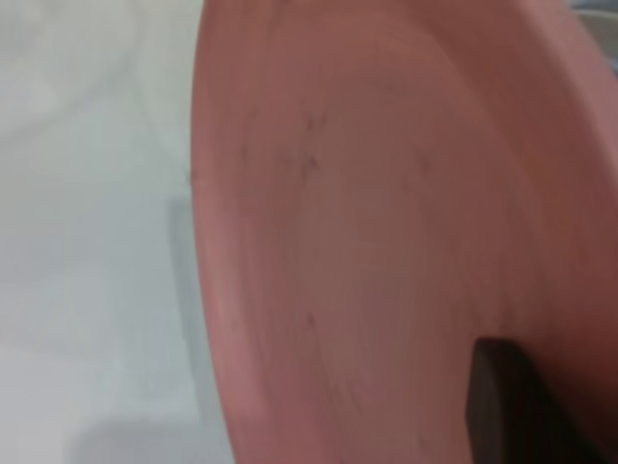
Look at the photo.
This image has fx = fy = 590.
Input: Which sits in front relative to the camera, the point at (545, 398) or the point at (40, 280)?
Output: The point at (545, 398)
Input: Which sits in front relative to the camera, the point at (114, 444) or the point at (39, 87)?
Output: The point at (114, 444)
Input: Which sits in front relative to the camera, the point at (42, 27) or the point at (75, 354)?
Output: The point at (75, 354)
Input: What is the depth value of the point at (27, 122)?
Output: Roughly 33.1 cm
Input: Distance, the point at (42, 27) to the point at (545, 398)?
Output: Roughly 35.4 cm
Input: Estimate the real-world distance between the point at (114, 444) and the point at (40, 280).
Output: Roughly 9.2 cm
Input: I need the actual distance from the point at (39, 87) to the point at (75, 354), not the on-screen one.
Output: Roughly 15.4 cm
